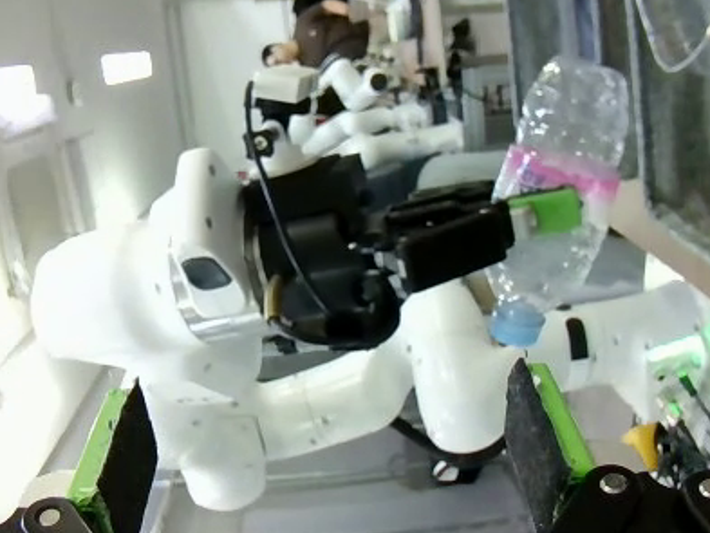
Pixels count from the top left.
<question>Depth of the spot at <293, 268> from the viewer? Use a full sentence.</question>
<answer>Along the camera's viewing axis, the spot at <293, 268> is 0.359 meters out.</answer>
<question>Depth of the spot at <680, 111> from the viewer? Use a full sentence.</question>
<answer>Along the camera's viewing axis, the spot at <680, 111> is 0.490 meters out.</answer>
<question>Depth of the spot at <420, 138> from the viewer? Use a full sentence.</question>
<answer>Along the camera's viewing axis, the spot at <420, 138> is 2.255 meters out.</answer>
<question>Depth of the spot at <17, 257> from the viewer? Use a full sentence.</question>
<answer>Along the camera's viewing axis, the spot at <17, 257> is 2.677 meters out.</answer>
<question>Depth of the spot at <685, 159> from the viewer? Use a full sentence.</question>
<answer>Along the camera's viewing axis, the spot at <685, 159> is 0.501 meters out.</answer>
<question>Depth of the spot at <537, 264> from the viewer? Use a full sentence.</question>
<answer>Along the camera's viewing axis, the spot at <537, 264> is 0.360 meters out.</answer>
